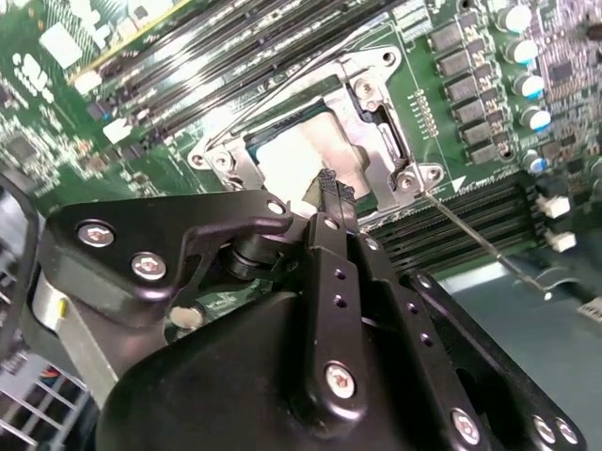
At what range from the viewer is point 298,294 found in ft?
0.291

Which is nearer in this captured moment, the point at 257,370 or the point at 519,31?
the point at 257,370

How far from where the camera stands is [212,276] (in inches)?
4.08

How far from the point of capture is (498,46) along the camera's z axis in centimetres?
14.2

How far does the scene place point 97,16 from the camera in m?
0.145

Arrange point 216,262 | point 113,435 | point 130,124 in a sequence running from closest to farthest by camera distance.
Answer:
1. point 113,435
2. point 216,262
3. point 130,124

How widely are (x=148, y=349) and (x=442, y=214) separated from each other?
0.496 feet

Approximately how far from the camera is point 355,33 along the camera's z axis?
141mm

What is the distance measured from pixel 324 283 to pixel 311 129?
8.7cm

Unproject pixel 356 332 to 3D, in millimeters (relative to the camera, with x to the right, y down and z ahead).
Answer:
(11, 22, 75)

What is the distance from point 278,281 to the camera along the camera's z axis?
0.365ft

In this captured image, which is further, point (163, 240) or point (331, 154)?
point (331, 154)

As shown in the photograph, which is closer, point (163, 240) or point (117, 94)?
point (163, 240)

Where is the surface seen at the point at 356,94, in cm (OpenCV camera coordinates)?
(2.3, -5.1, 14.8)

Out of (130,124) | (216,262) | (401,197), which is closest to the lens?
(216,262)

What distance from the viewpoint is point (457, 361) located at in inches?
3.93

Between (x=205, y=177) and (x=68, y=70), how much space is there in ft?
0.235

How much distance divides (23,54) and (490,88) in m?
0.193

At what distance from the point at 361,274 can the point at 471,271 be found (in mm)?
118

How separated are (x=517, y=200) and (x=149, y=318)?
0.167 metres

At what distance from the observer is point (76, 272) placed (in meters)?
0.066

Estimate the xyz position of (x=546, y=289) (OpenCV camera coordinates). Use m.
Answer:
(0.116, 0.031, 0.173)

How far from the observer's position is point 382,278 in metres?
0.103
